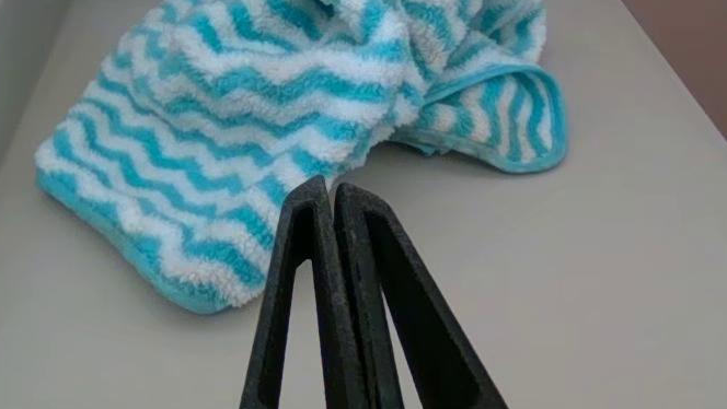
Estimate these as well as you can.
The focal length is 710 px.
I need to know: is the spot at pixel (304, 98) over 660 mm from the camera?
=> no
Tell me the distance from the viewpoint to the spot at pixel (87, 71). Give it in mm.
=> 385 mm
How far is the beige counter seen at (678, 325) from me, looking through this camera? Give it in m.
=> 0.294 m
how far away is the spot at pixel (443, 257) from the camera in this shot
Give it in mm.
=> 310 mm
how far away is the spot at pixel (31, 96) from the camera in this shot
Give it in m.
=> 0.367 m
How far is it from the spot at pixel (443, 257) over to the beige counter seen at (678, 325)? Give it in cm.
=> 9.5 cm
